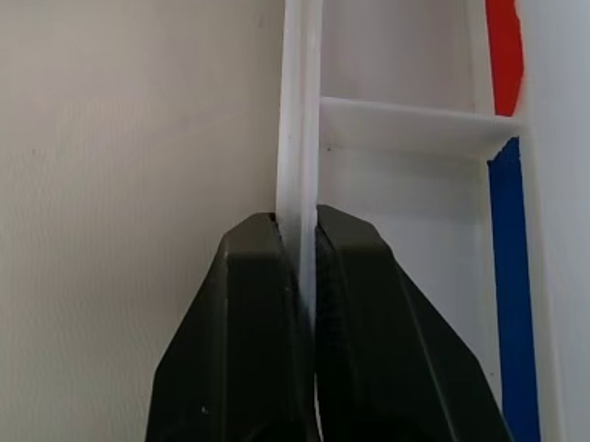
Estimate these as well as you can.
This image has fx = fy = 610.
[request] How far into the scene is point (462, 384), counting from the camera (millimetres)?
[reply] Approx. 65 millimetres
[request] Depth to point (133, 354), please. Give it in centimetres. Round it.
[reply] Approx. 10 centimetres
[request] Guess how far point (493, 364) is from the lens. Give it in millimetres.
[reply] Approx. 103 millimetres
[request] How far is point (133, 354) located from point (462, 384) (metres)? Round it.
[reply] Approx. 0.05 metres
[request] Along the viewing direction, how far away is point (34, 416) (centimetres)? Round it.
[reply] Approx. 9 centimetres
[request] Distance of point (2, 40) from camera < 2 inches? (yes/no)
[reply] No
